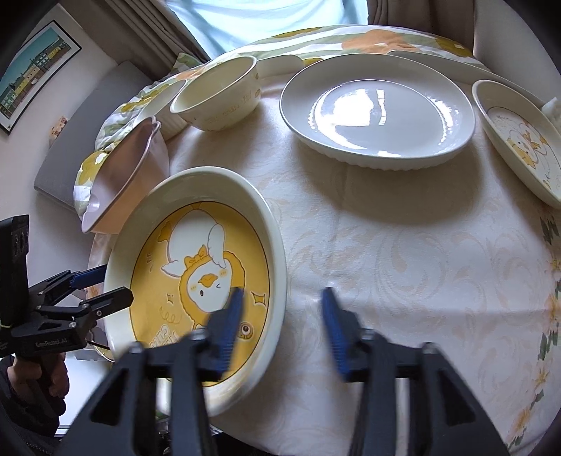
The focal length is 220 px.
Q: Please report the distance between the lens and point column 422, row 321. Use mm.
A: 105 mm
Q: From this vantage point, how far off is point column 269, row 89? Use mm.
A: 232 mm
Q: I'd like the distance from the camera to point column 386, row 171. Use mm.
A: 147 mm
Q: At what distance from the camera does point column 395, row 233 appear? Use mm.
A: 130 mm
